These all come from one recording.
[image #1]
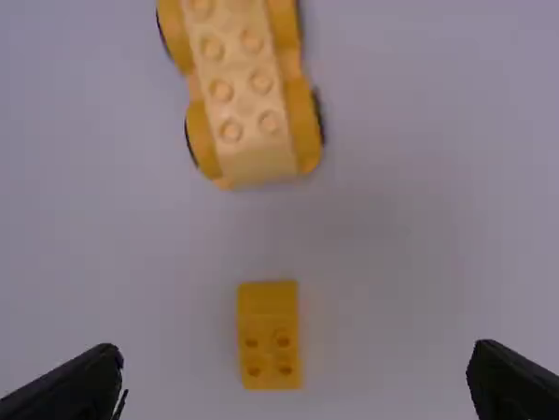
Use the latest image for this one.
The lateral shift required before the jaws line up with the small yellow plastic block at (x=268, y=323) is 0.5 inches left.
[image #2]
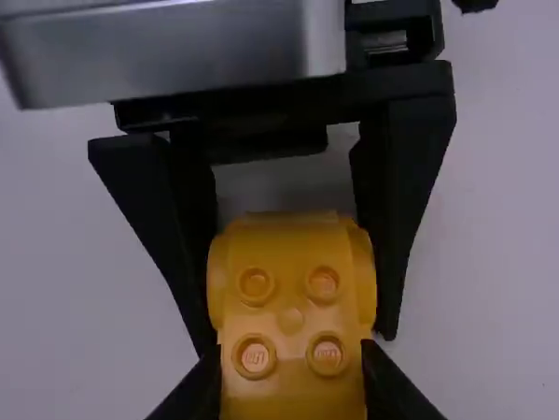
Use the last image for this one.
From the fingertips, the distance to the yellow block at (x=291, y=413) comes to 0.6 inches.
